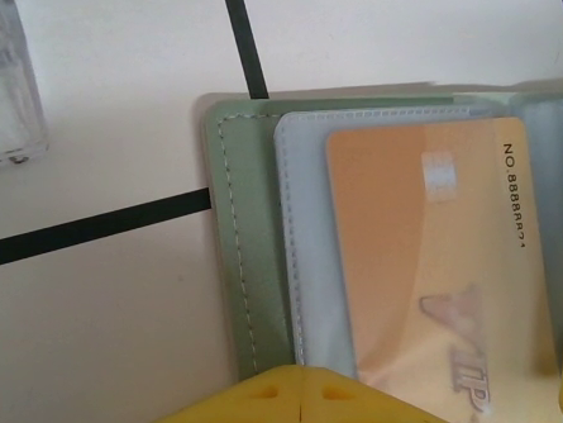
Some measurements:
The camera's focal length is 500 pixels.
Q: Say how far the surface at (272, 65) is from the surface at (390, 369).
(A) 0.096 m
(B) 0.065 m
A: (B) 0.065 m
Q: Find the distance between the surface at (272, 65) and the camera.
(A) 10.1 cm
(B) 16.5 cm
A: (A) 10.1 cm
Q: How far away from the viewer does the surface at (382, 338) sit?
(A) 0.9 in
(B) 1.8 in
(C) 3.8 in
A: (C) 3.8 in
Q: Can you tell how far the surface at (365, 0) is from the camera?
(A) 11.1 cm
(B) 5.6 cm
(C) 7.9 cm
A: (A) 11.1 cm
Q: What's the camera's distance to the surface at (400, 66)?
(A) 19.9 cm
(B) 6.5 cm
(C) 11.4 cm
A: (C) 11.4 cm
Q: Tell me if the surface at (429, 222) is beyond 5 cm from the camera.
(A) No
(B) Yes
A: (B) Yes
